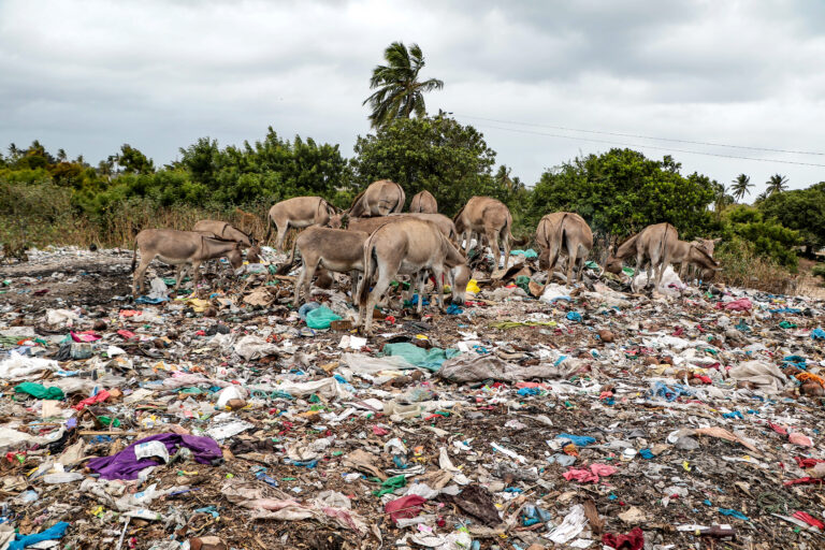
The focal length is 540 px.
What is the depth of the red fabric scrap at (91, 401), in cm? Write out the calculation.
Edges: (75, 410), (109, 392)
True span ≈ 37.5 cm
Span in the image = √((109 − 75)² + (410 − 392)²) = 38 px
Distance = focal length × true span ÷ span in the image = 540 × 37.5 ÷ 38 = 532.9 cm
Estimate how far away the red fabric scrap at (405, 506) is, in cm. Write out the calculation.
Edges: (384, 510), (426, 500)
True span ≈ 31.9 cm
Span in the image = √((426 − 384)² + (510 − 500)²) = 43 px
Distance = focal length × true span ÷ span in the image = 540 × 31.9 ÷ 43 = 400.6 cm
